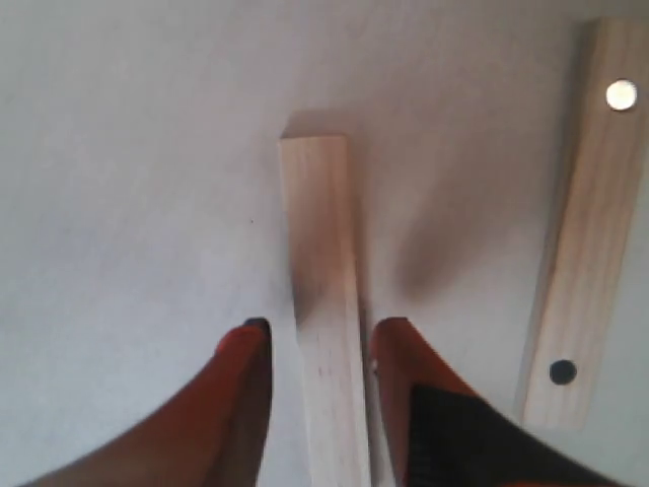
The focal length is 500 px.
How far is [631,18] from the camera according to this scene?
0.126 metres

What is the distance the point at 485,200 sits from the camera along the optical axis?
0.134 meters

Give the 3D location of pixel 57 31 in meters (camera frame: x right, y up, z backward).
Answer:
(-0.067, 0.047, -0.127)

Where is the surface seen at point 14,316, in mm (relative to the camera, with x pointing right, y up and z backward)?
(-85, -26, -139)

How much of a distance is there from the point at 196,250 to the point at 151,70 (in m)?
0.048

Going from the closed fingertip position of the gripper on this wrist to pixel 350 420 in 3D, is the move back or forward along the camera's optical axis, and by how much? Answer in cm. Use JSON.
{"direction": "forward", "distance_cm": 2.6}

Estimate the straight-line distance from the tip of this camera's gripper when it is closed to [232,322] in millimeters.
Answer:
34

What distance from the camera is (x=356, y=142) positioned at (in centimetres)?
13.2

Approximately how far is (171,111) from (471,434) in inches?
4.03

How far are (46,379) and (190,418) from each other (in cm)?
9.2

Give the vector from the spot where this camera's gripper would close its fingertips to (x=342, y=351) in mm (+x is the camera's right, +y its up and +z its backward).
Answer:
(4, -5, -21)

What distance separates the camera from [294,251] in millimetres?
133

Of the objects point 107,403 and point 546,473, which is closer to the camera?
point 546,473

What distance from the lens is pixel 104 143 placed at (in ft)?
0.431

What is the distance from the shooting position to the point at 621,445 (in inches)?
5.81

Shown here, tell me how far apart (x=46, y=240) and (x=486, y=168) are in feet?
0.392

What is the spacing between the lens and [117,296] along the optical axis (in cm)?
13.9

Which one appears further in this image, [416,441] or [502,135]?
[502,135]

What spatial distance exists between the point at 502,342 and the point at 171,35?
0.397ft

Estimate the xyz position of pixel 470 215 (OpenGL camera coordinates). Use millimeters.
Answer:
(40, 1, -135)

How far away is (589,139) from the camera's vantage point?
12.9 cm

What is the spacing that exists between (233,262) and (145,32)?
6.3 centimetres

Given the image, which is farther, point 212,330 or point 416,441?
point 212,330

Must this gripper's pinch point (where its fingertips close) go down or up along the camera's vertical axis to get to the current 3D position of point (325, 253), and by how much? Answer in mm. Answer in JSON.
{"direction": "up", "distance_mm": 23}

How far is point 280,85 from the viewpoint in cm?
12.9
